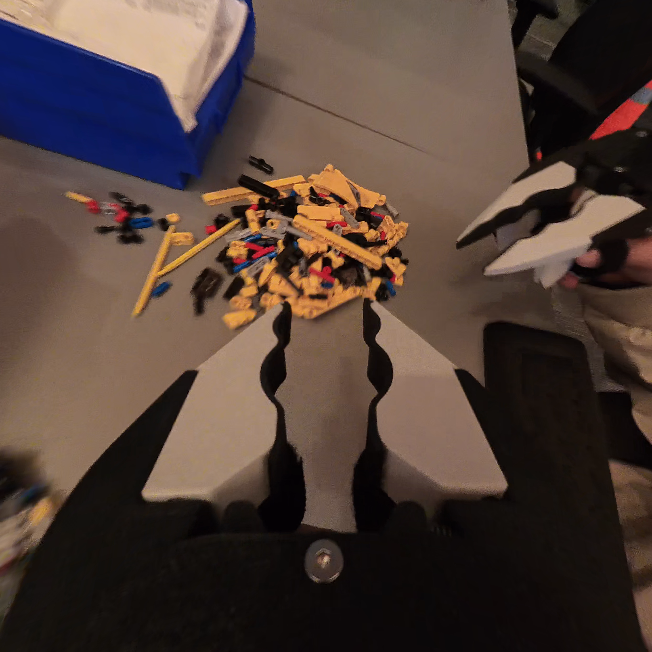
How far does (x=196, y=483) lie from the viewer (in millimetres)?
64

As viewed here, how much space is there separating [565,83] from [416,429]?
961 mm

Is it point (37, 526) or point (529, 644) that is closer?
point (529, 644)

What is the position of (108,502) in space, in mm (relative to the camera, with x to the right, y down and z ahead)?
(-41, 33, 61)

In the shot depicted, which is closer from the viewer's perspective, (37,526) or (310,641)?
(310,641)

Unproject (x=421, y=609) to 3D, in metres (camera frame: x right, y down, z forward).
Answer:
(0.013, 0.039, 0.043)

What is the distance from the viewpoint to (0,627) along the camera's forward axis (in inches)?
5.35

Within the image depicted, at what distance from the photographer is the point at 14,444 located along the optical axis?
0.642ft

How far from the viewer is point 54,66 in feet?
0.692

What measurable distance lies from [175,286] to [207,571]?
0.246 m

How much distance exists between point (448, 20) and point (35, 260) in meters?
0.767

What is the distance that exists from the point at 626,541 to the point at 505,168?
0.446 metres

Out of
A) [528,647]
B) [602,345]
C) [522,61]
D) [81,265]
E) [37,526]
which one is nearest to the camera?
[528,647]

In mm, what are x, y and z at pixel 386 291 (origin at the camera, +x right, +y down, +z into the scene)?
(59, -32, 311)

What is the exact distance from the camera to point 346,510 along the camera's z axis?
0.225 metres

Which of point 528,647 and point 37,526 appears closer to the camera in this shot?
point 528,647

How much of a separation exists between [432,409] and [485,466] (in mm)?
17

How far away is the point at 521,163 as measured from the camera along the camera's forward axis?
1.550ft

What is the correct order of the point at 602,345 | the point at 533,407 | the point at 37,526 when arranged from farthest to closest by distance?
the point at 602,345 → the point at 533,407 → the point at 37,526

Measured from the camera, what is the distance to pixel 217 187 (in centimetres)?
31.2

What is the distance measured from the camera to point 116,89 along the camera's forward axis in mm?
217

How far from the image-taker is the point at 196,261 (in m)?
0.276

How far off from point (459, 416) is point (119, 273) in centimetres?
26.7
